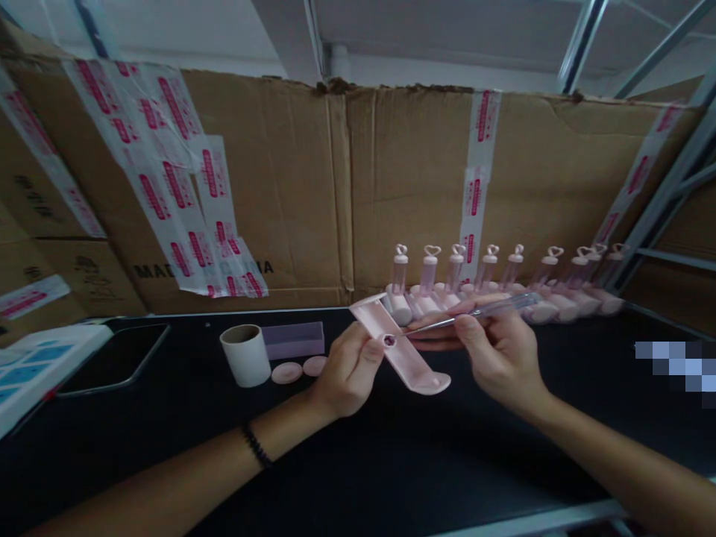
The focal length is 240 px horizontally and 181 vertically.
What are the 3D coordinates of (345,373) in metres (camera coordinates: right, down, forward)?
(-0.011, 0.126, 0.219)

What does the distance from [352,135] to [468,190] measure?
0.23 m

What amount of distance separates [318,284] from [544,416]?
16.49 inches

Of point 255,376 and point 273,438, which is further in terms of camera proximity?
point 255,376

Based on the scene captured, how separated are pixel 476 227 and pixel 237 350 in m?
0.48

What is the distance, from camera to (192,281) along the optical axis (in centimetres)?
48.7

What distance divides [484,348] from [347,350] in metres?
0.12

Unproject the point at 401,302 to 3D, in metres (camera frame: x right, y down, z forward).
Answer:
(0.082, 0.084, 0.439)

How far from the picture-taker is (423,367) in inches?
9.16

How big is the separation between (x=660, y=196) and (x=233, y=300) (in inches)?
36.66

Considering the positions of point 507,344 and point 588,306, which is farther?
point 588,306

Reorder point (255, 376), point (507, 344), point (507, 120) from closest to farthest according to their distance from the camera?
point (507, 344), point (255, 376), point (507, 120)

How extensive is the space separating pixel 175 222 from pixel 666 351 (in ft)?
2.79

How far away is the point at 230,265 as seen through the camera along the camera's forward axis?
1.563 feet

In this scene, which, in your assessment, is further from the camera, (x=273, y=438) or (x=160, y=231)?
(x=160, y=231)

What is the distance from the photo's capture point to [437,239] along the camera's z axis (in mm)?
486

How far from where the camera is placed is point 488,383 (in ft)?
0.59

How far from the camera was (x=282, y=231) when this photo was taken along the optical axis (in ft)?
1.46

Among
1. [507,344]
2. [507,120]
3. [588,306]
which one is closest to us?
[507,344]

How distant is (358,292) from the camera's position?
536 mm

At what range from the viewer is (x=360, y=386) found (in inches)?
8.23

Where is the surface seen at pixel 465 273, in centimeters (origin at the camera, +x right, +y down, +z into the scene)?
(24.6, 1.7, 53.5)

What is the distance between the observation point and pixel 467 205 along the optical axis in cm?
45.1
